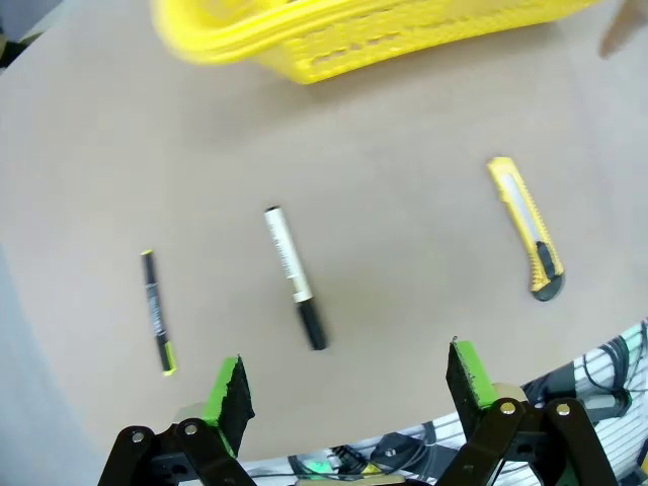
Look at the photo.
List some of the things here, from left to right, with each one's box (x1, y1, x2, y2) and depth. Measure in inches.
- black highlighter pen: [142, 250, 177, 376]; 14.0 in
- yellow plastic basket: [153, 0, 597, 84]; 6.8 in
- black highlighter pen: [264, 207, 327, 350]; 12.9 in
- yellow utility knife: [488, 157, 564, 302]; 11.6 in

